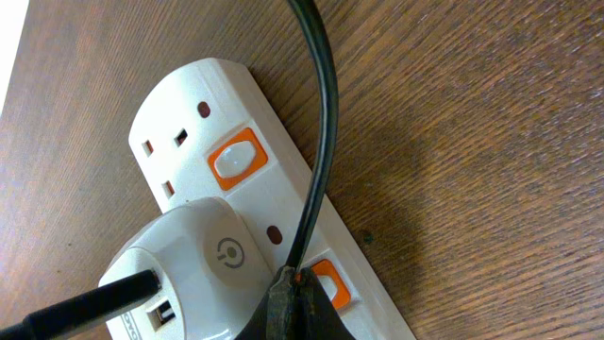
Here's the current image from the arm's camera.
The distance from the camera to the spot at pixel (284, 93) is 127 mm.
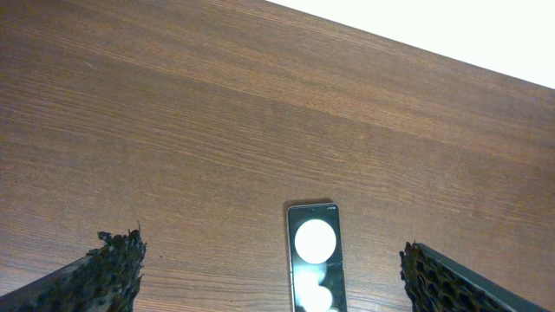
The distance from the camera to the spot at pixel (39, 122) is 336 mm.
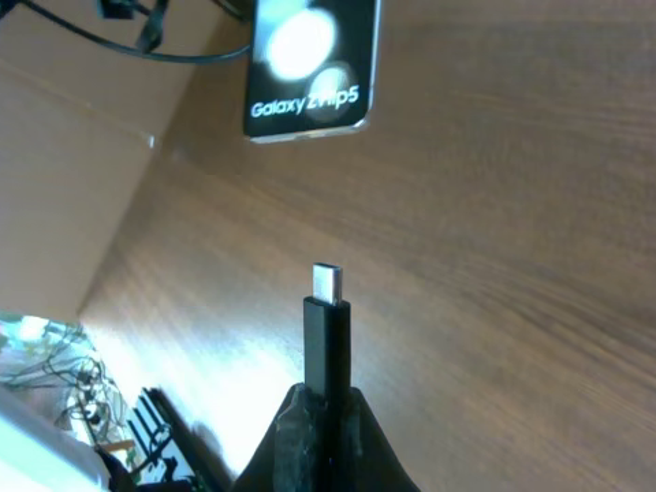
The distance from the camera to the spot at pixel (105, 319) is 816 mm.
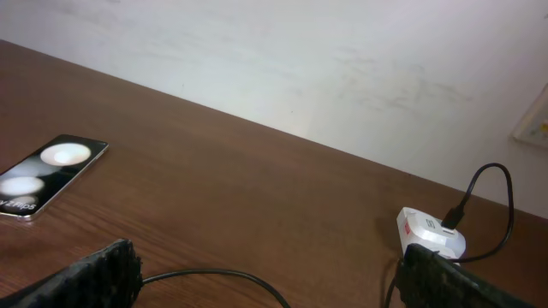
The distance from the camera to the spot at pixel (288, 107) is 614 mm.
